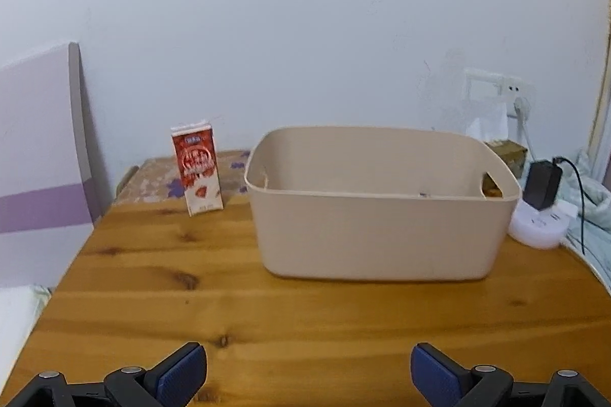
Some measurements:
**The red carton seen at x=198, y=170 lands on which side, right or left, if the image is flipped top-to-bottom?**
left

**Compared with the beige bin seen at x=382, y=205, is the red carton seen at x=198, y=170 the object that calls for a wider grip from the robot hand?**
no

